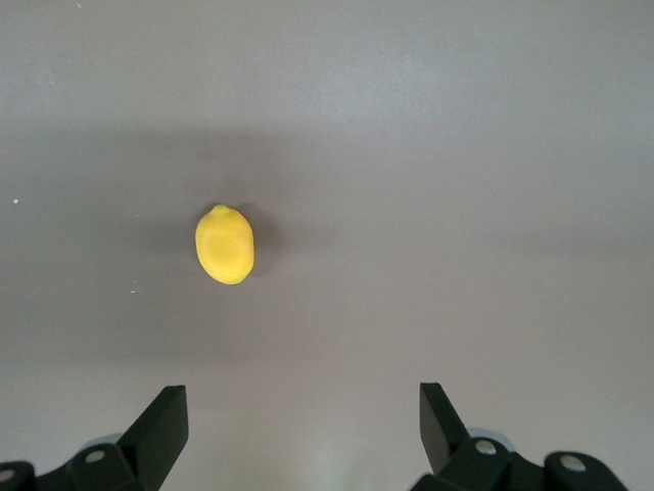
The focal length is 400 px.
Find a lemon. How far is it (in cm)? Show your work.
Pixel: (223, 232)
Edges: (221, 204), (227, 283)
Span in the image = √((227 − 221)² + (283 − 204)²) = 79 px
Actual span ≈ 8.6 cm
Depth = focal length × actual span / span in the image = 400 × 8.6 / 79 = 43.5 cm
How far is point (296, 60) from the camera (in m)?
0.415
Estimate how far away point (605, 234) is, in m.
0.498
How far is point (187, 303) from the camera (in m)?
0.495
